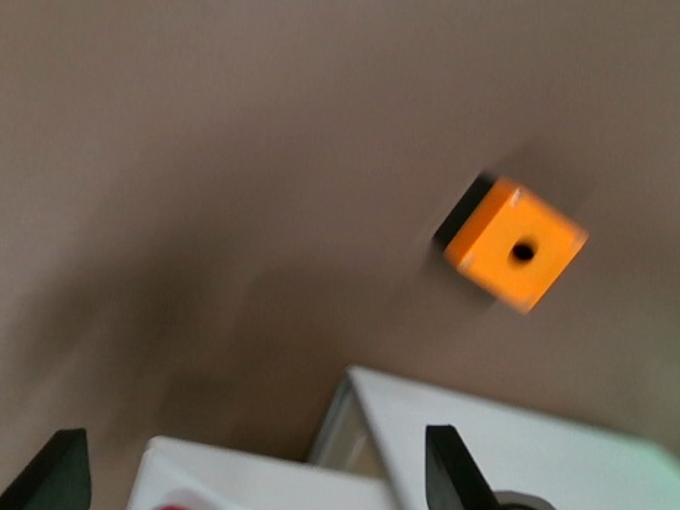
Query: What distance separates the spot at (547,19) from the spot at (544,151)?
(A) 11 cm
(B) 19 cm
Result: A
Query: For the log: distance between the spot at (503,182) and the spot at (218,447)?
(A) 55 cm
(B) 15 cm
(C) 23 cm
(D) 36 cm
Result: D
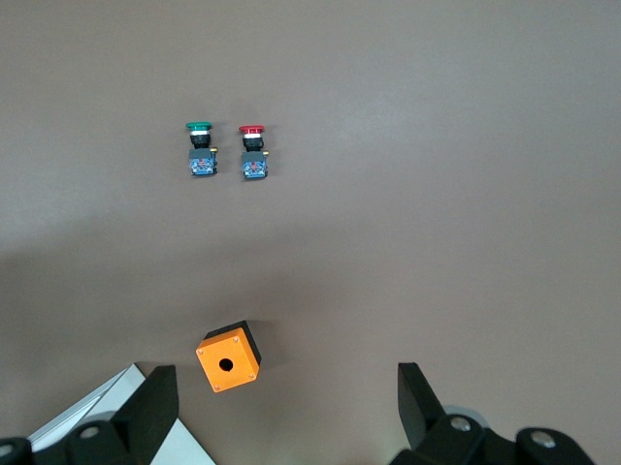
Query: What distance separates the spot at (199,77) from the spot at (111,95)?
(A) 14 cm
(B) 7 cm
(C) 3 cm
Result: A
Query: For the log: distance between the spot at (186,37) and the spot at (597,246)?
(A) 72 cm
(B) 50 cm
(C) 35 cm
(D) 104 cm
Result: A
